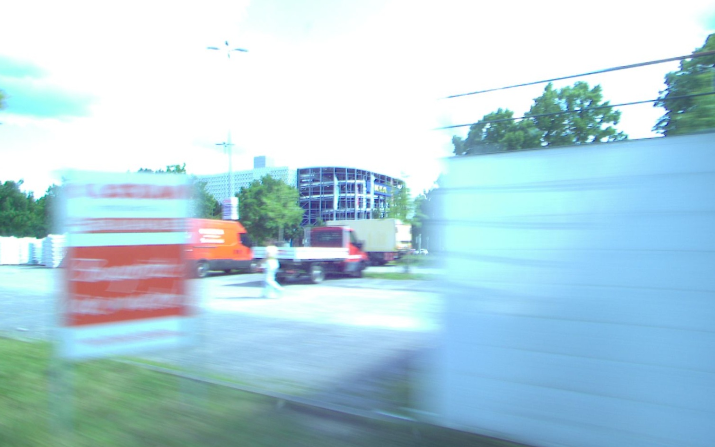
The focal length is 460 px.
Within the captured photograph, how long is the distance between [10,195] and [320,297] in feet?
135

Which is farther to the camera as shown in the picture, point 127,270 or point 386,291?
point 386,291

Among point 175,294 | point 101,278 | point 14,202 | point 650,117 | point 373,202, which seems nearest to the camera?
point 650,117

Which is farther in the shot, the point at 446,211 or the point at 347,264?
the point at 347,264

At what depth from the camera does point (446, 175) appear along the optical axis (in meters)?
3.20

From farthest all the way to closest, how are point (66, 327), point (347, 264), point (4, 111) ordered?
1. point (347, 264)
2. point (4, 111)
3. point (66, 327)

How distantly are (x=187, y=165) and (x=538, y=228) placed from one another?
3110 inches

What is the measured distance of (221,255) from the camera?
2157 cm

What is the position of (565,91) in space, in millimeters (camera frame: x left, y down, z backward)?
(-1230, -754, -2800)

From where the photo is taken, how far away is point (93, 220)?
302 cm

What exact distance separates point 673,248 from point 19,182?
5118 cm

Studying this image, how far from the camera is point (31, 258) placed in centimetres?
3227

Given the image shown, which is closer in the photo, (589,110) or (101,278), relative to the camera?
(589,110)

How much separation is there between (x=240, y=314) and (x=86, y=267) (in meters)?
6.96

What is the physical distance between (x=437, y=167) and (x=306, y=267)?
50.1 feet

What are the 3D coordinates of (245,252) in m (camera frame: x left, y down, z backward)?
(5.61, 1.39, -23.10)

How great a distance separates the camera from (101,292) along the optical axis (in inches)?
120

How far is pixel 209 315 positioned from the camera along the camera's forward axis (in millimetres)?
9426

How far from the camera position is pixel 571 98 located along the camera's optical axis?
2.79m

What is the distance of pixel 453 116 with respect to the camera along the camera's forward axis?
11.7 feet

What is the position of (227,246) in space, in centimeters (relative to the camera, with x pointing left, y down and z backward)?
(621, 104, -2199)

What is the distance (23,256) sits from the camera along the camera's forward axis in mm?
33113

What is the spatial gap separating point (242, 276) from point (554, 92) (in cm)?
2032
